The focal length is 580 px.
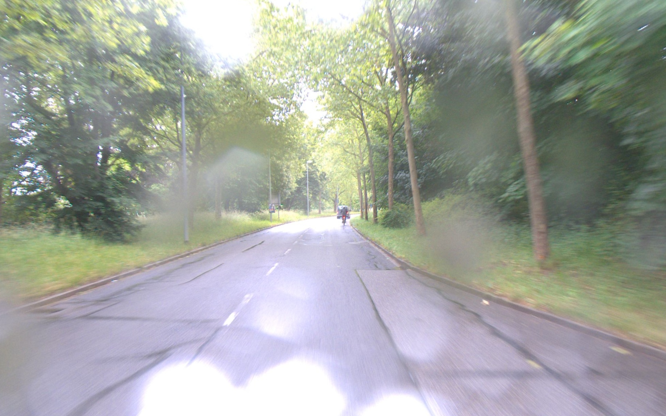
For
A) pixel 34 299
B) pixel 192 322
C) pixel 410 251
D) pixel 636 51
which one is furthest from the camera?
pixel 410 251

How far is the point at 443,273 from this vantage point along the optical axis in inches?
495

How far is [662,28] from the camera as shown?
553 centimetres

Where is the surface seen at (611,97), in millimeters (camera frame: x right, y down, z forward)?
(4772, -1798, 9915)

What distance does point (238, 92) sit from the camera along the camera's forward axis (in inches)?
1251

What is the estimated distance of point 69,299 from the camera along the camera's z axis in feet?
36.1

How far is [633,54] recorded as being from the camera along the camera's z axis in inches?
226

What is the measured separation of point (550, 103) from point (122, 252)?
551 inches

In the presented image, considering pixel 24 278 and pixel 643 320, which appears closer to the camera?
pixel 643 320

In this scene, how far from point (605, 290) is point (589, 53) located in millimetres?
3667

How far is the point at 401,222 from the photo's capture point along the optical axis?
32.3 metres

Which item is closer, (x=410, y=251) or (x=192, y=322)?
(x=192, y=322)

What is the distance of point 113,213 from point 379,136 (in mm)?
25613

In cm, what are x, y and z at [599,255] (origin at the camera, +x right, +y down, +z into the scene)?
(488, 82, 1062)

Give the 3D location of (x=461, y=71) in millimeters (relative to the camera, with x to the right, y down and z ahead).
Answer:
(3823, -3876, 17327)

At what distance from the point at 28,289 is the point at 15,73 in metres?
10.7

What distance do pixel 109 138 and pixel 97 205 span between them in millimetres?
3535

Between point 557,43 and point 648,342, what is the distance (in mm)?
3222

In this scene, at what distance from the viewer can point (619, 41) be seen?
19.6 feet

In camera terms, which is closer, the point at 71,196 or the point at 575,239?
the point at 575,239

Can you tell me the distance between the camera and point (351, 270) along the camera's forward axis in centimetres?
1508

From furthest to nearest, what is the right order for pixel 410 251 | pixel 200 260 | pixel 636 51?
1. pixel 200 260
2. pixel 410 251
3. pixel 636 51

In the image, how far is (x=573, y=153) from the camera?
15561 millimetres
